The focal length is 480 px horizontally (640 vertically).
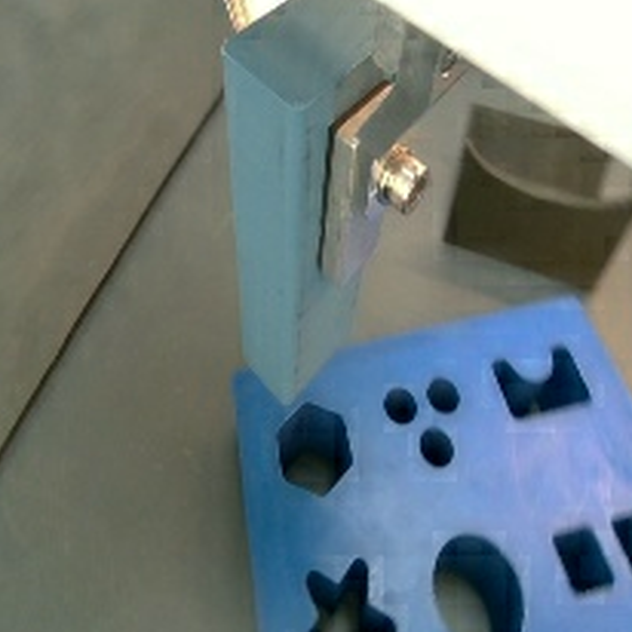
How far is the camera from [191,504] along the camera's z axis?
0.305 metres

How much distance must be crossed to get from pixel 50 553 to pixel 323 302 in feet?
0.776

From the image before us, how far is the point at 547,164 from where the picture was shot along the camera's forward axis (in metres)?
0.441

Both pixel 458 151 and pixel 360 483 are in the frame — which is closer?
pixel 360 483

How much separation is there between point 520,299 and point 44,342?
36.7 cm

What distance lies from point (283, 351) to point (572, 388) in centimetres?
22.0

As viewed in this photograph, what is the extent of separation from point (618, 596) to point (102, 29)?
1.547 feet

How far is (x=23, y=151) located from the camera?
34.4 cm

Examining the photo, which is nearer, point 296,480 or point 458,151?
point 296,480

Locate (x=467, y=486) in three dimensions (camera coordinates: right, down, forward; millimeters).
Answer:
(81, 69, 265)

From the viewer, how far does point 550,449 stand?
0.277 meters

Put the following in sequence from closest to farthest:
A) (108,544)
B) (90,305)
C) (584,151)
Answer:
(108,544), (90,305), (584,151)

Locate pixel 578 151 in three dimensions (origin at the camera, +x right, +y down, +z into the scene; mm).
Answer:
(227, -107, 434)

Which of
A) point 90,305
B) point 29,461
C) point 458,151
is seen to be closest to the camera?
point 29,461

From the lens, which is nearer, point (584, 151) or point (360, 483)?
point (360, 483)

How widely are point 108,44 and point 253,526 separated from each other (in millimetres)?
342

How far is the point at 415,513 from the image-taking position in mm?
257

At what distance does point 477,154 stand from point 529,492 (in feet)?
0.618

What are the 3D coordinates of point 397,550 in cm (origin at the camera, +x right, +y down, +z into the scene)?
(4.1, 8.9, 24.8)

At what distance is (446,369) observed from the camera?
29.9cm

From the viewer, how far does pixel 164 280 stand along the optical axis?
39.0cm

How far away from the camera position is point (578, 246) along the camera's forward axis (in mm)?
378

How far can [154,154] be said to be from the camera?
433 millimetres
